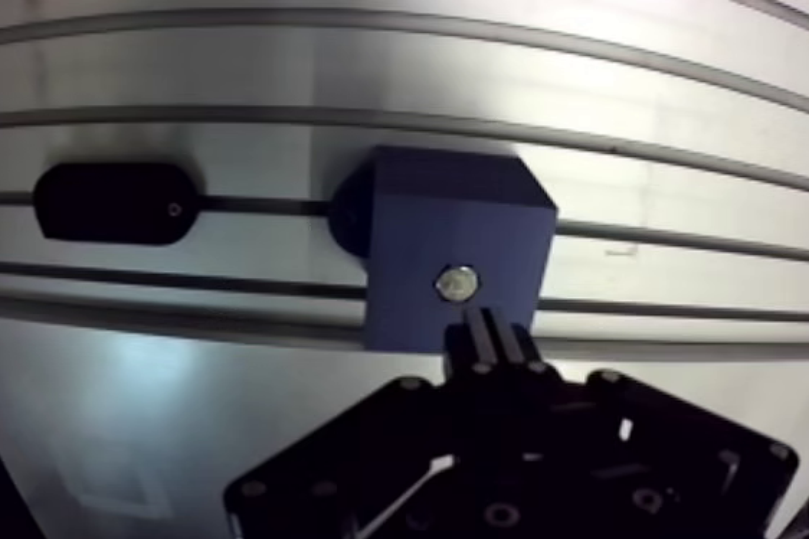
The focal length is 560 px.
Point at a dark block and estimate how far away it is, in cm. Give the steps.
Position in the image: (464, 211)
Edges: (370, 247), (546, 259)
Span in the image = √((546 − 370)² + (259 − 247)²) = 176 px
Actual span ≈ 7.3 cm
Depth = focal length × actual span / span in the image = 560 × 7.3 / 176 = 23.2 cm
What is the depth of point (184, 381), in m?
0.332
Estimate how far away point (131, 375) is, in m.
0.329
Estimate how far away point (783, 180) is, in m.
0.280
